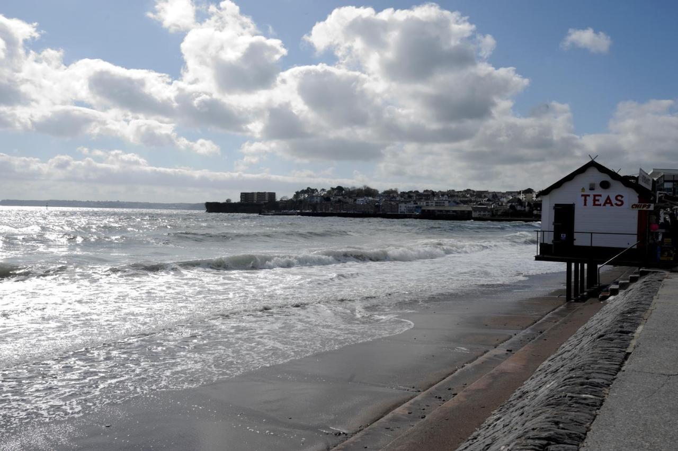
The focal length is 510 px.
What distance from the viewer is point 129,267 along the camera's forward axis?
20.6 metres

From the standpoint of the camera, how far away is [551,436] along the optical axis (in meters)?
3.36

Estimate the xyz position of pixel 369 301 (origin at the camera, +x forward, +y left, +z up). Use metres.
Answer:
(14.55, -0.87, -2.16)

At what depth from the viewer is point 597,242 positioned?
56.0 feet

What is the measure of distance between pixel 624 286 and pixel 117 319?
12.6m

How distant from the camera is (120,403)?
6477mm

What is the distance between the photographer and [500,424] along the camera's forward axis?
14.6 feet

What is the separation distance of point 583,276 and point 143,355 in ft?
47.1

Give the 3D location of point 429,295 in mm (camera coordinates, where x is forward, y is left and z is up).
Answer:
(15945, -2810, -2167)

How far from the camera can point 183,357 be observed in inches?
337

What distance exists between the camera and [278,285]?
17656 millimetres

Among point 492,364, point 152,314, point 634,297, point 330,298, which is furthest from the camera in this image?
point 330,298

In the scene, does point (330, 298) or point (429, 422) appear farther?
point (330, 298)

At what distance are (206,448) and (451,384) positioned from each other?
3370 mm

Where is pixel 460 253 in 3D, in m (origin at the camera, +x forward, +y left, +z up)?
(34.41, -8.13, -1.87)

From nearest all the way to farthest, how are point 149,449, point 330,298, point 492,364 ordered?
point 149,449 < point 492,364 < point 330,298

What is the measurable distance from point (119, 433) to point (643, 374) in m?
5.34

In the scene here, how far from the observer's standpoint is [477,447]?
404cm

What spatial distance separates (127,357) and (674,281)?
11.7m

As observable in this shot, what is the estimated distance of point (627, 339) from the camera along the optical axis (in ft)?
19.7

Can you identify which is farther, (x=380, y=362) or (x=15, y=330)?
(x=15, y=330)

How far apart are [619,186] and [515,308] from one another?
6285mm

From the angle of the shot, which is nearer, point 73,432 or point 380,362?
point 73,432
